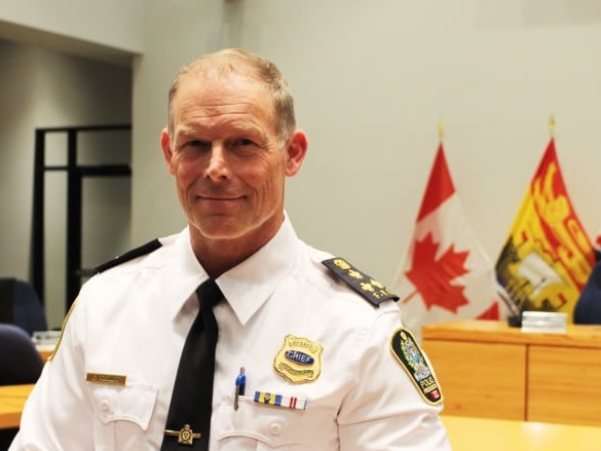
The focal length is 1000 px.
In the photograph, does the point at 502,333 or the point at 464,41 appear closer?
the point at 502,333

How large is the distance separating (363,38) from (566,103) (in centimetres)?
157

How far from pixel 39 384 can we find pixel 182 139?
19.4 inches

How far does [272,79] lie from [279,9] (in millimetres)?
6314

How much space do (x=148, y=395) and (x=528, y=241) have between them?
5109 mm

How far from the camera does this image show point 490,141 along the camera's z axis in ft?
22.4

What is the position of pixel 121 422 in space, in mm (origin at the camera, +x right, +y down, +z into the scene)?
(-271, 299, 1506)

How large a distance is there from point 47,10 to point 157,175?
157cm

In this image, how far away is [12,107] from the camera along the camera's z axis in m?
9.73

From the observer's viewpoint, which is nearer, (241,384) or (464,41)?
(241,384)

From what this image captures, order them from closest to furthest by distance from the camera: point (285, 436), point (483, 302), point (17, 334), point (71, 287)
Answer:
point (285, 436) < point (17, 334) < point (483, 302) < point (71, 287)

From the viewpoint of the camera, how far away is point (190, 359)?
1.50 m

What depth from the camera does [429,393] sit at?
1480 mm

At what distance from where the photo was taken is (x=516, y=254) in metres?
6.36

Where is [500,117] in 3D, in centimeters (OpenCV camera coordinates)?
(136, -73, 679)

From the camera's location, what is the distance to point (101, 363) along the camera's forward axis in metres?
1.55

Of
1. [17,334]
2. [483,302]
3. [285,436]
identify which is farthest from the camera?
[483,302]

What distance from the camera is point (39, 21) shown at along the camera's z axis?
7.09 m

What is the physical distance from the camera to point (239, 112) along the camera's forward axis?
1454 millimetres

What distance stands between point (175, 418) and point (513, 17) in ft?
19.1

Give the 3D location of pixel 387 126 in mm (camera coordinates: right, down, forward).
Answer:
(626, -708, 7158)

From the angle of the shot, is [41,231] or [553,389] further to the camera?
[41,231]

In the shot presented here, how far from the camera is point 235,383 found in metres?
1.49
